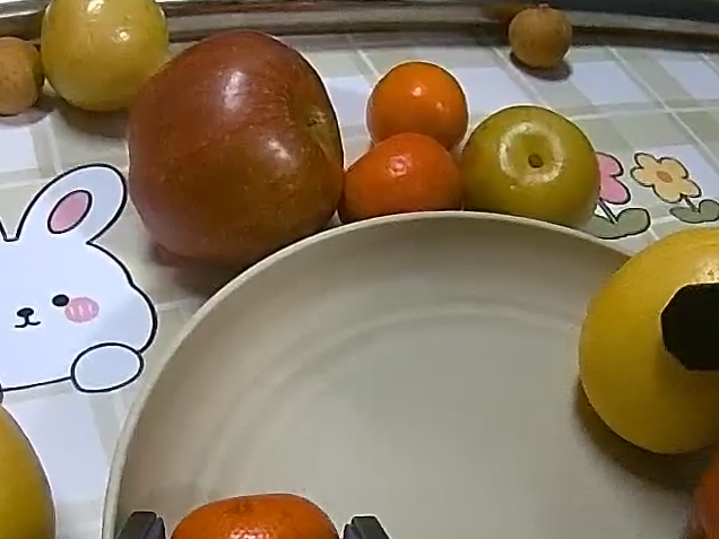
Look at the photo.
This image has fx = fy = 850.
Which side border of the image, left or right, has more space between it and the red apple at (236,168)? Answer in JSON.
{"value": "right"}

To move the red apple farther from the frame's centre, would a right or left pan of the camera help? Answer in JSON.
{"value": "right"}

